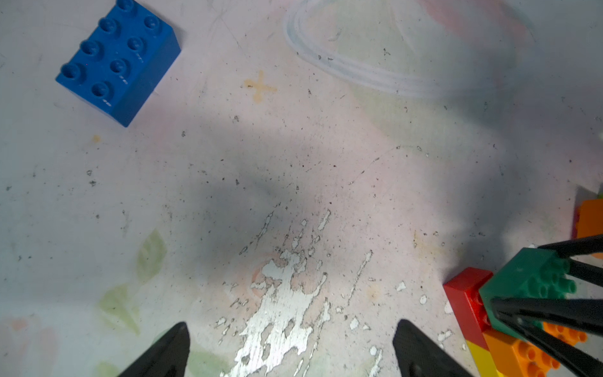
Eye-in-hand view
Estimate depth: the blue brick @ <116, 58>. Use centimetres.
Close to 12.3 centimetres.
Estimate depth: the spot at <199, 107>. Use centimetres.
Close to 15.4 centimetres.
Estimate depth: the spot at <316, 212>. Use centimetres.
Close to 16.5 centimetres.
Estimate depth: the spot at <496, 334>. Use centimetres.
Close to 15.6 centimetres.
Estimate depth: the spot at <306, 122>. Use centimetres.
Close to 17.2 centimetres.
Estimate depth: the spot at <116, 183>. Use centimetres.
Close to 13.5 centimetres.
